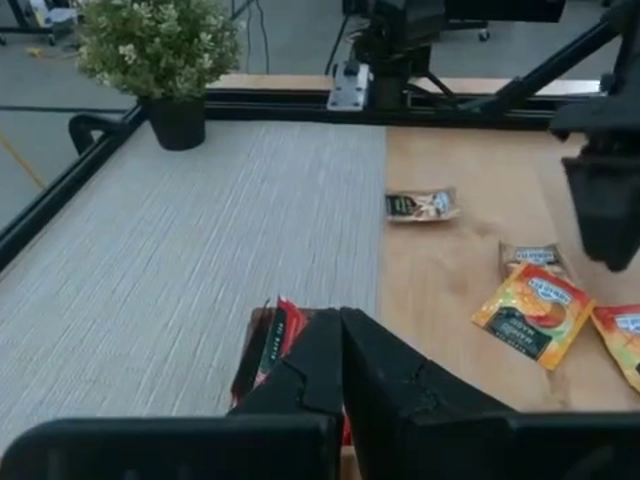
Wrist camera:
Q: How far would I have to move to get from the orange sachets at (x=531, y=310) to point (x=251, y=291) in a straight line, in mm?
A: 229 mm
Q: Camera distance of point (x=251, y=291), in mm?
A: 379 mm
Q: Is the orange sachets at (x=531, y=310) in excess of 200 mm from the lens? Return a boolean.
A: true
Q: What is the distance between the camera and point (x=398, y=52), in mm?
A: 558 mm
